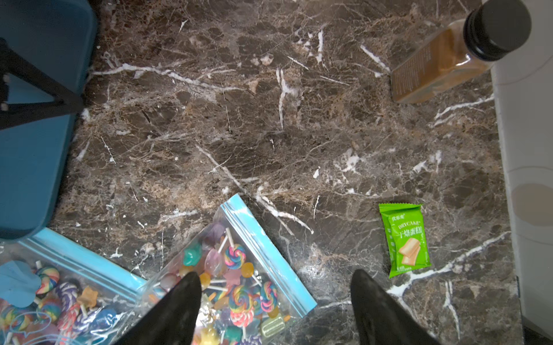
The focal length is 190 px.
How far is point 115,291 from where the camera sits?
219 mm

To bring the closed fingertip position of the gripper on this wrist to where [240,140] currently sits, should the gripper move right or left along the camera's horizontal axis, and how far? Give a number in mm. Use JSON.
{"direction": "left", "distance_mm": 43}

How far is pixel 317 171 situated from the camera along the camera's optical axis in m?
0.241

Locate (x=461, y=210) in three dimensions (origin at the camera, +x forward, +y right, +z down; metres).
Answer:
(0.250, 0.241, 0.048)

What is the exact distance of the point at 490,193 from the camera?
253mm

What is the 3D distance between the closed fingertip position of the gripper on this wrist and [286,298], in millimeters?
164

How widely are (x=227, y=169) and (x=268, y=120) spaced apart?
7.5 cm

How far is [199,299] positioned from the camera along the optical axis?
9.6 centimetres

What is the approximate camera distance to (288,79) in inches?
9.54

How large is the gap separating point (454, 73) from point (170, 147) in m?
0.299

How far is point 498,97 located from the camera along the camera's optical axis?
260 mm

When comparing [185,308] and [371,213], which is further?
[371,213]

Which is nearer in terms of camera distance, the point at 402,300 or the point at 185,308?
the point at 185,308

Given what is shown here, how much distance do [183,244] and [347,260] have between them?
0.654 feet

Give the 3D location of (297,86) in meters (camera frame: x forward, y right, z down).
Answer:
(0.243, 0.028, -0.099)

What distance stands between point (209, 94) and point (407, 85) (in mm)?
231

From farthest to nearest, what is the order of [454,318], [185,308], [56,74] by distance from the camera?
[454,318], [56,74], [185,308]

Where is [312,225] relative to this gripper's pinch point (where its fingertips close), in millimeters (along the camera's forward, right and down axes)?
(143, 46, 11)

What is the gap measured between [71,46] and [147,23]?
0.085m

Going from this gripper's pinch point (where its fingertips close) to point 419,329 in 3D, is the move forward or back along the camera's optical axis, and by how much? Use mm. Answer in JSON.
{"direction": "back", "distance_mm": 34}

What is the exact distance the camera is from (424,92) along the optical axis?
0.215 m

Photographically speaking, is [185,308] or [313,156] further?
[313,156]

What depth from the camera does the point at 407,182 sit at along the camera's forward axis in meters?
0.247

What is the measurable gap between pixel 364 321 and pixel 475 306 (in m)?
0.291

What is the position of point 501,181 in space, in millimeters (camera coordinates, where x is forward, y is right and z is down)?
(255, 299, 13)

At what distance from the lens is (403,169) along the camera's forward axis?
0.813 ft

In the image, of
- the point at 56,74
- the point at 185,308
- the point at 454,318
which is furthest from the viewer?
the point at 454,318
